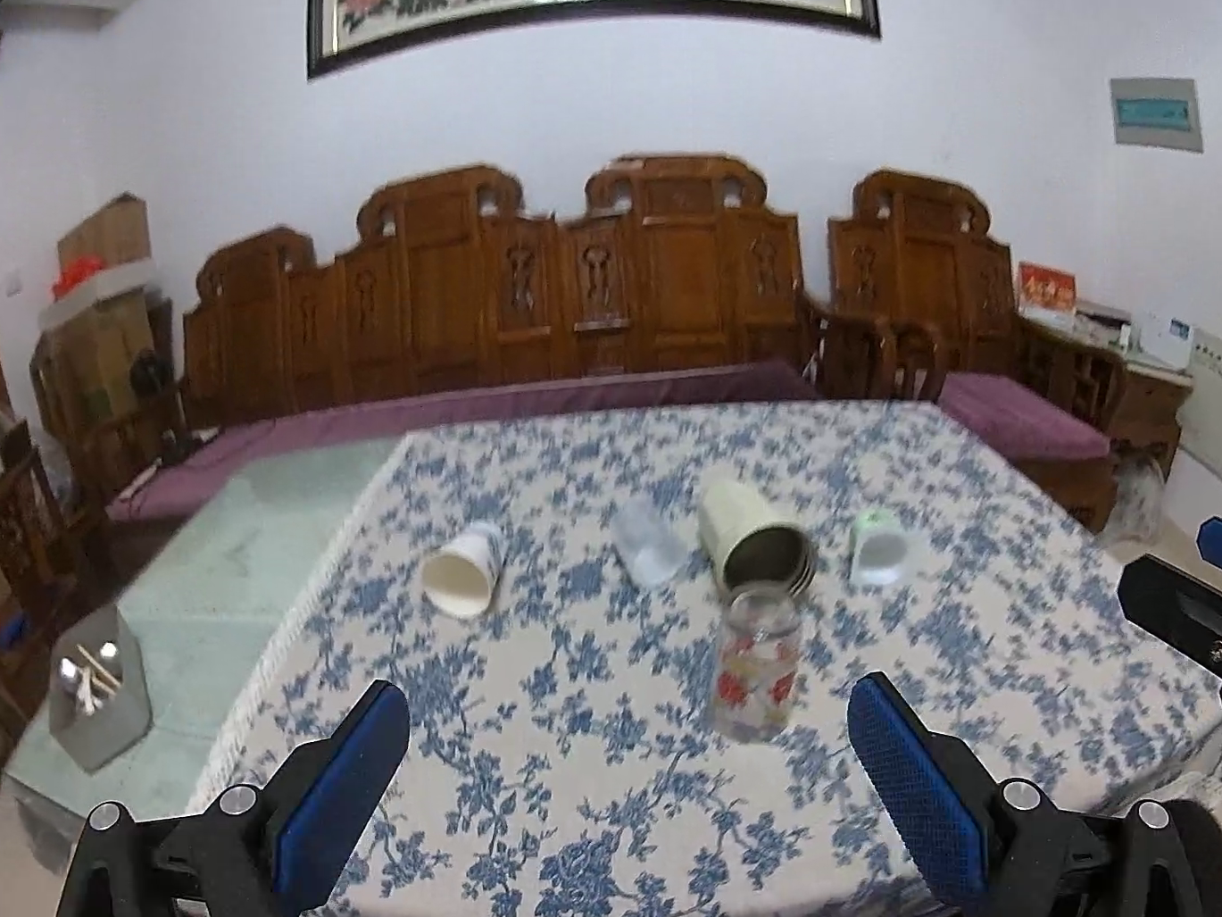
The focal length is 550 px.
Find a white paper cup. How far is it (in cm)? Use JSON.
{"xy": [460, 575], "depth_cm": 49.2}
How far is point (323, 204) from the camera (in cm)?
132.0
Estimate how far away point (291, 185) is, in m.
1.270
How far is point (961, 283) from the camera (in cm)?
141.4
